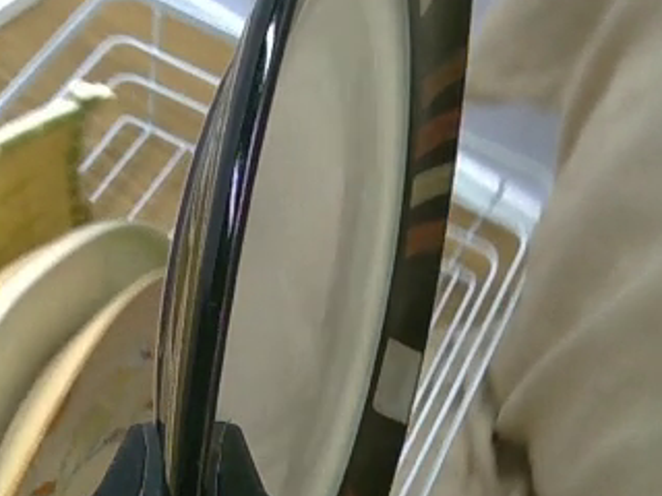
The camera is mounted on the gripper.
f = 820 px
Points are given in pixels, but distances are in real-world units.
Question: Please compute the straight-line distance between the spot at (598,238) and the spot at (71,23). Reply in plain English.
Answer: The distance is about 450 mm.

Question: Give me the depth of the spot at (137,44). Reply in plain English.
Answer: Approximately 639 mm.

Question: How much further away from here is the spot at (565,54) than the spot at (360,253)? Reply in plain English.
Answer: Around 243 mm, I think.

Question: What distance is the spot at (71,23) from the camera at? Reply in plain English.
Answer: Estimated at 624 mm.

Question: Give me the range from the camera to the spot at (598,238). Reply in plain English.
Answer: 341 mm.

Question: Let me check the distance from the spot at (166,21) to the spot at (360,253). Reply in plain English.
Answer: That's roughly 503 mm.

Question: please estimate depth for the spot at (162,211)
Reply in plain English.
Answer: I'd estimate 563 mm.

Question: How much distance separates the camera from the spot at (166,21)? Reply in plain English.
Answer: About 667 mm from the camera.

